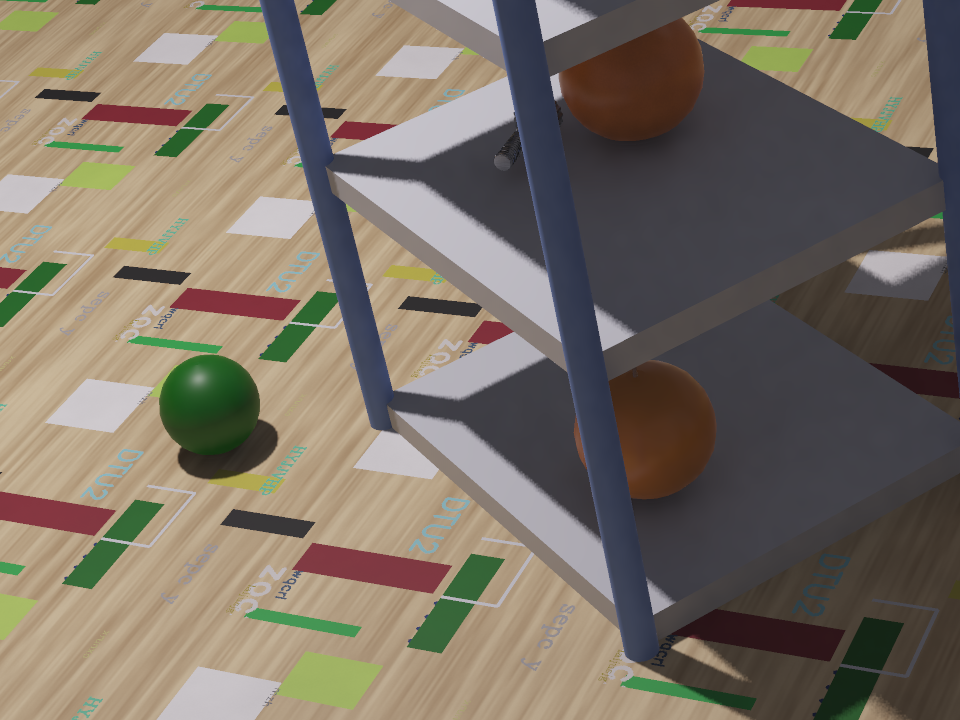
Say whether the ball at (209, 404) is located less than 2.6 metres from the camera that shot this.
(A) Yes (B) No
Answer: A
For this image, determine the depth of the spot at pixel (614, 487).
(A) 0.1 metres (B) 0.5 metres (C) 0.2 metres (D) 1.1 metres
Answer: D
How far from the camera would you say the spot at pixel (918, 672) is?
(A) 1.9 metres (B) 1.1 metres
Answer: B
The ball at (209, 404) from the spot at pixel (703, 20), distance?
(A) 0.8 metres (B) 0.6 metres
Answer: B
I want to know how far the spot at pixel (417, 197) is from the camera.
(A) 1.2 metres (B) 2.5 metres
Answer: A
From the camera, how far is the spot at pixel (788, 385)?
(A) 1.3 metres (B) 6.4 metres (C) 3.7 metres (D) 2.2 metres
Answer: A
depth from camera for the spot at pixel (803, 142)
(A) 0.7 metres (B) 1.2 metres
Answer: B
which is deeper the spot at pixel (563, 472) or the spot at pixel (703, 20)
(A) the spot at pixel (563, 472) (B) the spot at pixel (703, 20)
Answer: B
